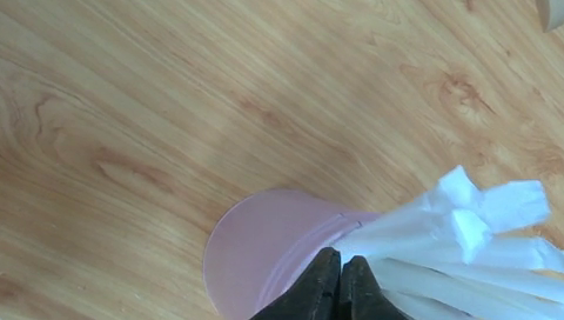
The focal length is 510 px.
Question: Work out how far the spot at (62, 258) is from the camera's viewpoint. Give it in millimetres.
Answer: 323 mm.

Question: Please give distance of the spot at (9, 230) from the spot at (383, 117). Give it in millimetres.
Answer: 253 mm.

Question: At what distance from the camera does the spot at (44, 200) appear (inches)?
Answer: 12.6 in.

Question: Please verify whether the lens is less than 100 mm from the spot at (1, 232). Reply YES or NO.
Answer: NO.

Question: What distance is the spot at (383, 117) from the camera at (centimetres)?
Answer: 38.0 cm.

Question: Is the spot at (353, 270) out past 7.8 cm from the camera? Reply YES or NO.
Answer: YES.

